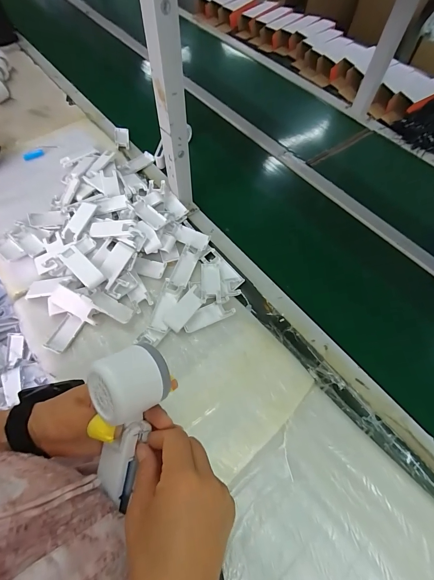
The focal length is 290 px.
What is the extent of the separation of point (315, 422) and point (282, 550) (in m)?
0.180

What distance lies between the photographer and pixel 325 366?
1.737ft

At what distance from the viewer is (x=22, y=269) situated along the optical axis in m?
0.597

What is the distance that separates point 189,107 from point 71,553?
1040mm

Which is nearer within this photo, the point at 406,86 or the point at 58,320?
the point at 58,320

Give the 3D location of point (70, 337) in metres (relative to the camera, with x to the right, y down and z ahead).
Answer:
(-0.273, 0.088, 0.532)

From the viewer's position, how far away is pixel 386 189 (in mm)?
831

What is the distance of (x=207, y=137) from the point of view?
34.14 inches

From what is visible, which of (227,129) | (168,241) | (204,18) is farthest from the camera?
(204,18)

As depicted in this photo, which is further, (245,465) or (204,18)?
(204,18)

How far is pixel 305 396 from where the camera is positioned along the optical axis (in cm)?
49.6

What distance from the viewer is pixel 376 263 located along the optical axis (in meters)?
0.768

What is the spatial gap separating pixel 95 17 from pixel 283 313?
1512mm

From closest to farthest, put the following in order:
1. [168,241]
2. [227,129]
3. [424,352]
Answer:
[168,241] < [424,352] < [227,129]

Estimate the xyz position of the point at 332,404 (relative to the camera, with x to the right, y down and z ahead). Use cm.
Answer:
(20.2, 19.9, 49.7)

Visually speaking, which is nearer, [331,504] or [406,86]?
[331,504]

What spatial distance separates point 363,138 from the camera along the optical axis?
894 mm

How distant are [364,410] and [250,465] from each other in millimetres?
219

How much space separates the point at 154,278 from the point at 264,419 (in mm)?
346

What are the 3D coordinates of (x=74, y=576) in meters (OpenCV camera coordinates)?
(-0.094, 0.187, 0.187)

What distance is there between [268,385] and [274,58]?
129.9 cm

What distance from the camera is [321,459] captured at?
451 millimetres

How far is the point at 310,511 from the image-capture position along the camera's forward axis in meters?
0.424
